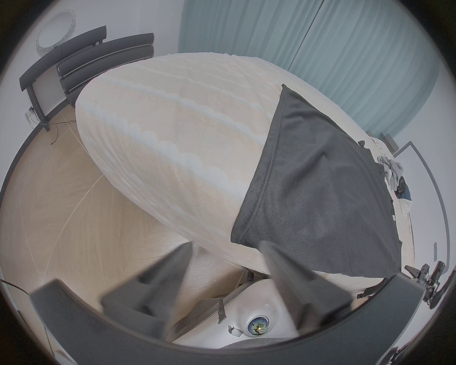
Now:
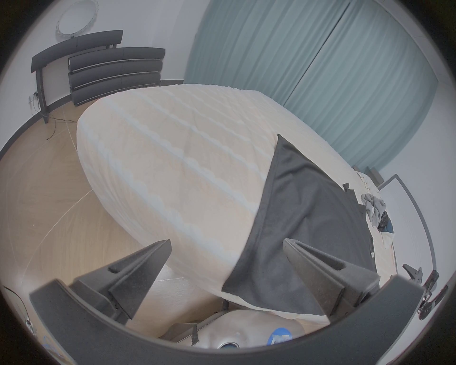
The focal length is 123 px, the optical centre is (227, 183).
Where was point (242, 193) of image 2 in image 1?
[245, 125]
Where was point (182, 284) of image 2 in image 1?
[198, 255]
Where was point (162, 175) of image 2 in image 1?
[157, 114]
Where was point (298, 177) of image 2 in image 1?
[309, 121]
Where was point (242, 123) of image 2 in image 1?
[241, 76]
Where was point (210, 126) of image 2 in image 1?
[206, 77]
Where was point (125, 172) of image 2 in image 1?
[120, 120]
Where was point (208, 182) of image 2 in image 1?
[206, 115]
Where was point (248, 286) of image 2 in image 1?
[263, 230]
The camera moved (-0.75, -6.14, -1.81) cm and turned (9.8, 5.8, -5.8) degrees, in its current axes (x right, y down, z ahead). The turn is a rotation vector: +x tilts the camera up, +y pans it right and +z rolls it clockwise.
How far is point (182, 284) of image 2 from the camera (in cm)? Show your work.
Same point in image 1: (198, 255)
Lens distortion: too large to triangulate
Depth ≈ 37.7 cm
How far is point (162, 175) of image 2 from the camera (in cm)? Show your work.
Same point in image 1: (157, 114)
Lens distortion: too large to triangulate
Depth ≈ 15.0 cm
